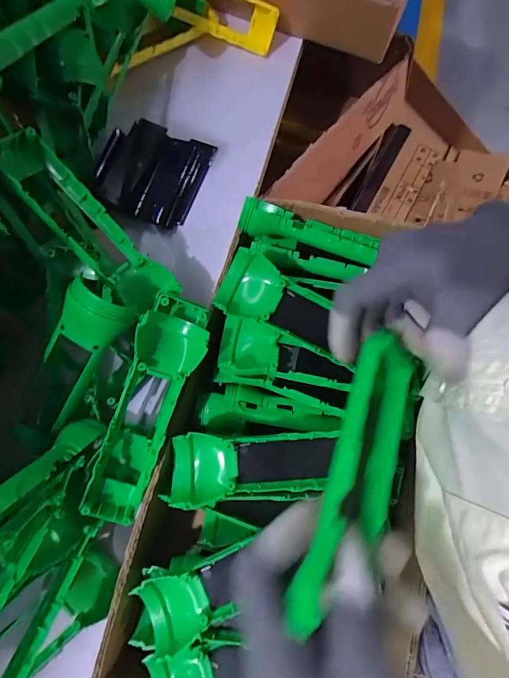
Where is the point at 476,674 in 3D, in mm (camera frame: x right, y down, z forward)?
(152, 230, 273)

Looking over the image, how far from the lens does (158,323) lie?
0.306 metres

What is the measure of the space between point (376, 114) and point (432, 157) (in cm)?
21.1

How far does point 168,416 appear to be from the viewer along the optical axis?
0.999 ft

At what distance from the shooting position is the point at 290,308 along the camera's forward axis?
32.1 cm

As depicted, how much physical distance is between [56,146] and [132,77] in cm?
10.8

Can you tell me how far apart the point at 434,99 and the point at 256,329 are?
98.2 centimetres

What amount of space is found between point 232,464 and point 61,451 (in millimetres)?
129

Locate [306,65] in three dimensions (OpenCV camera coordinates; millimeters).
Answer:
(71, -371, 539)

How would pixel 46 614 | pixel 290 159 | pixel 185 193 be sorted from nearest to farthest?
1. pixel 46 614
2. pixel 185 193
3. pixel 290 159

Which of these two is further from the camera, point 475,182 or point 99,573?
point 475,182

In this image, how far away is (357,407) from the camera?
224 mm

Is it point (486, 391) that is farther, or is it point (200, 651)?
point (200, 651)

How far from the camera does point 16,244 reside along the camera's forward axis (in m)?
0.315

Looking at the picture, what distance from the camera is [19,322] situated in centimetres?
35.2

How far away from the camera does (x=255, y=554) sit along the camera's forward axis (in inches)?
7.51

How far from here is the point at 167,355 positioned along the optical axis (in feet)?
1.019

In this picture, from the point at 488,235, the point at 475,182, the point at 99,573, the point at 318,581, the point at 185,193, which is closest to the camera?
the point at 318,581

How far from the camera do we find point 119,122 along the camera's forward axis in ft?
1.288

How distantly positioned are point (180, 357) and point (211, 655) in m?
0.230

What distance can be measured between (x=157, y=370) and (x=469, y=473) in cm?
21.7

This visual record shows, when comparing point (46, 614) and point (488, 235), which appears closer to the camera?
point (488, 235)

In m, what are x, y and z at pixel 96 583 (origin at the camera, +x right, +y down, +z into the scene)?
(-0.133, 0.205, 0.334)
